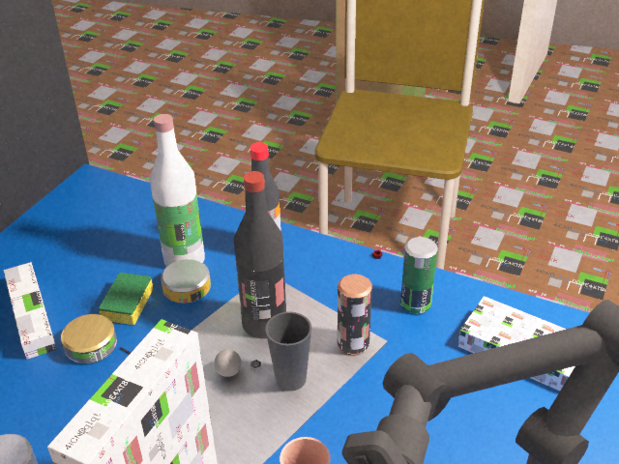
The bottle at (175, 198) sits 4.5 ft from the camera.
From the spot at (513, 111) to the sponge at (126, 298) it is 8.1 ft.
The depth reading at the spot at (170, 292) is 4.5 ft.
